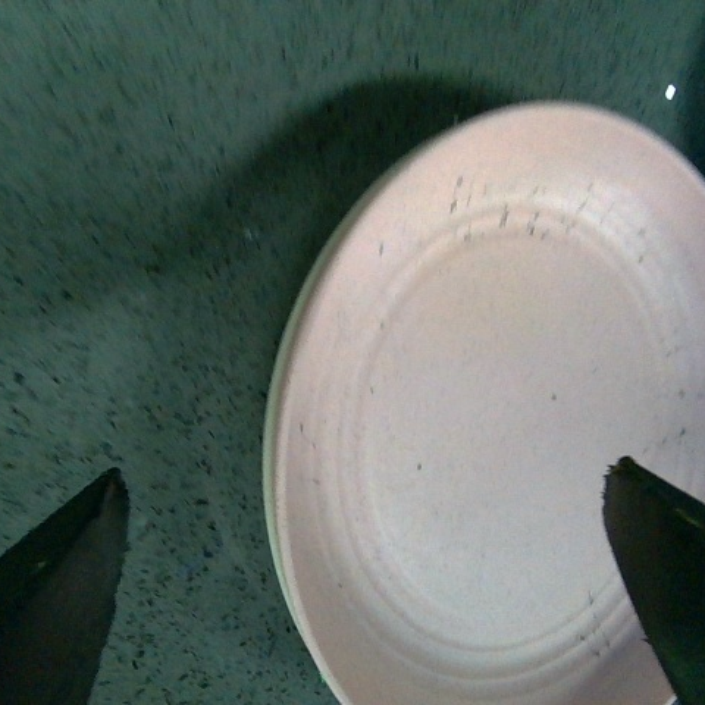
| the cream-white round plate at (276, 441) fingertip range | 5.5 cm. |
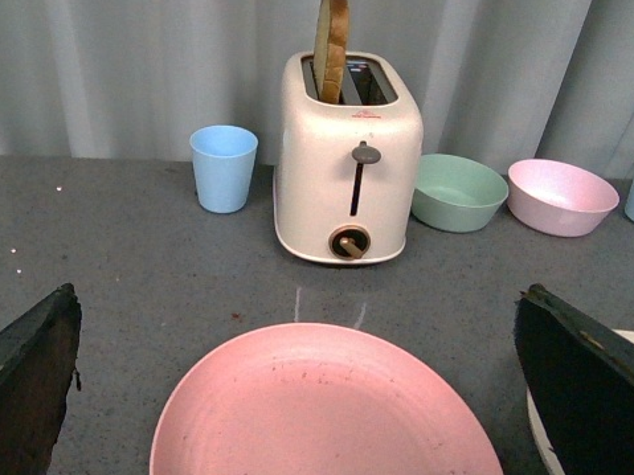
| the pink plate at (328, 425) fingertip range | 33.5 cm. |
